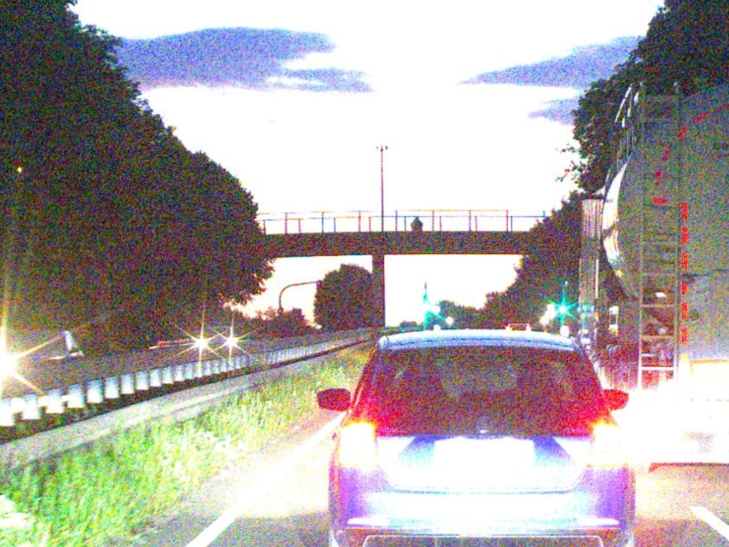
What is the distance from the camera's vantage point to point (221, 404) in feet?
104

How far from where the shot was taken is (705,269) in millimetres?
27549

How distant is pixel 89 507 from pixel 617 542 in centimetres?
436

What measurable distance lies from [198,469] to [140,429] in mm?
1024

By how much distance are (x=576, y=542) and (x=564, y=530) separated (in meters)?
0.09

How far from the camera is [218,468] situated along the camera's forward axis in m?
25.4

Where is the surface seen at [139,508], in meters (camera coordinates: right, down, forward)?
(-1.47, 1.53, 19.59)

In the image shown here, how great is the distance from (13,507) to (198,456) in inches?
343

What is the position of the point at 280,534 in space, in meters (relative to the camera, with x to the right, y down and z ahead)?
(-0.58, 1.78, 20.48)

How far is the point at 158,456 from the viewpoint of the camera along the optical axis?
22.0 metres

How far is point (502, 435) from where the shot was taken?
15.0m

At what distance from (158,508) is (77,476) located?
5.97 ft

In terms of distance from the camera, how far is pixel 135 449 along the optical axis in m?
22.4

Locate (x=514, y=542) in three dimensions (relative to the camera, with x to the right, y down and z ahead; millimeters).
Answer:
(749, 1334, 14866)

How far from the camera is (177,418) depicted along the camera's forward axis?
2697 cm

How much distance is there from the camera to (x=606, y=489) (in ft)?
49.1

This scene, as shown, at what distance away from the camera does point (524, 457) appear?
15002 millimetres
